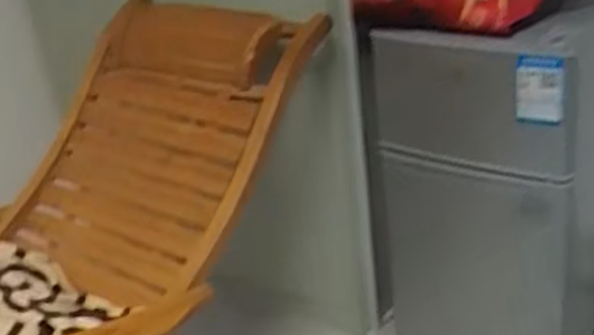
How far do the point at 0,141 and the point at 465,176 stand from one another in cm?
68.3

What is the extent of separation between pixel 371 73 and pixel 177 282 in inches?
16.21

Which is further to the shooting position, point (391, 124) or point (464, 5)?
point (391, 124)

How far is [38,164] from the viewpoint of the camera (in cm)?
121.9

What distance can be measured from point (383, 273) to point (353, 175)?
19.3 centimetres

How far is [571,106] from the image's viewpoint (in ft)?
3.541

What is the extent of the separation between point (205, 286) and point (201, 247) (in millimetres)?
61

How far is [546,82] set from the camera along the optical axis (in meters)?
1.042

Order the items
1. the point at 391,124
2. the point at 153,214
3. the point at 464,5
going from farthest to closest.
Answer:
the point at 391,124 → the point at 153,214 → the point at 464,5

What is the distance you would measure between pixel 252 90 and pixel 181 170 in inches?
6.20

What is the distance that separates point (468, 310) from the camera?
1368 mm

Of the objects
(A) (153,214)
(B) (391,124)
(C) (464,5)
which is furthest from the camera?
(B) (391,124)

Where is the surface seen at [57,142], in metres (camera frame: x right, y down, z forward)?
(-0.350, -0.036, 1.189)

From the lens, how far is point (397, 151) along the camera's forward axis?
4.178 feet

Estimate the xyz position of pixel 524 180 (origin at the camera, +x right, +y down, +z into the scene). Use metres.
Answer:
(0.320, 0.018, 1.166)

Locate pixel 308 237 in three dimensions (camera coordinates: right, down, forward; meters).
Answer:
(0.020, 0.126, 1.464)

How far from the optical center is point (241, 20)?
1123 mm

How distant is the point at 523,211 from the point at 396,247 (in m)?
0.269

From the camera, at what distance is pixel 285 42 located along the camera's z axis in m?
1.105

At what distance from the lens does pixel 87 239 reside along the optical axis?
3.864 feet

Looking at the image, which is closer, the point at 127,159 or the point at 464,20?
the point at 464,20

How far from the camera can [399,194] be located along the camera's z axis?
1.316m

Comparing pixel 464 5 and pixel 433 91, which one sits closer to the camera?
pixel 464 5
